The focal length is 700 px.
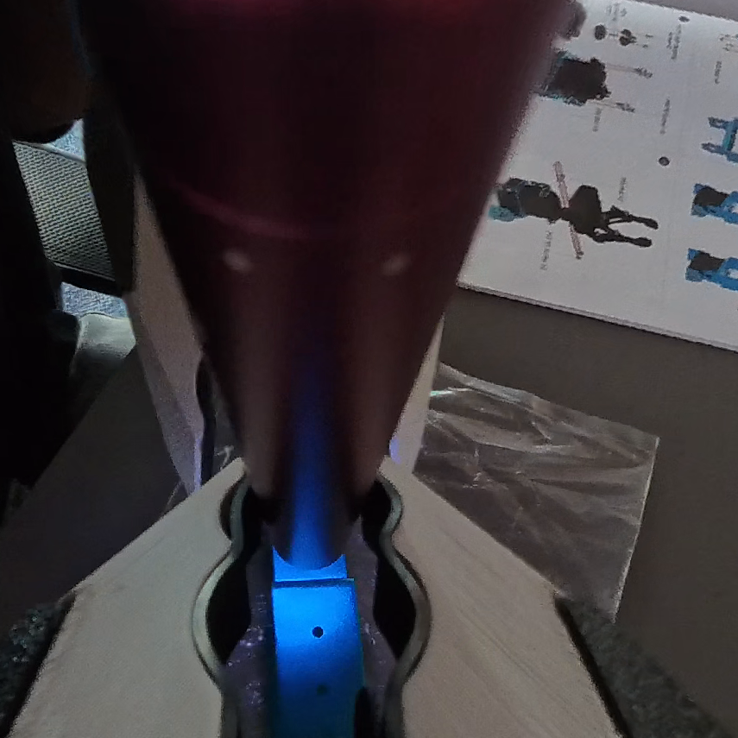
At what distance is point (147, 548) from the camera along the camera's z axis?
0.323 feet

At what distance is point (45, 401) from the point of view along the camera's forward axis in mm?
342

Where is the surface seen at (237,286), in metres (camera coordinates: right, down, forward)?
(-0.011, -0.006, 0.059)

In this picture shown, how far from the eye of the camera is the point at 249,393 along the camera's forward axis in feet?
0.247

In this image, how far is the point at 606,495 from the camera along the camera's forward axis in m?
0.284

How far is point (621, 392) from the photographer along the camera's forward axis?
0.313 metres

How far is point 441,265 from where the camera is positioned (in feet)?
0.200

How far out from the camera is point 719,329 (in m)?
0.334

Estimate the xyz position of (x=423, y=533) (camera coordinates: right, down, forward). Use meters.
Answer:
(0.008, 0.026, 0.106)

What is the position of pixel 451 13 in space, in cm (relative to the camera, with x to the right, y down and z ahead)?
(0.4, -1.7, 4.2)

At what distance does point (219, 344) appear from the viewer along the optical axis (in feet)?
0.228

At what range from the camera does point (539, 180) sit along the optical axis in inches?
14.63
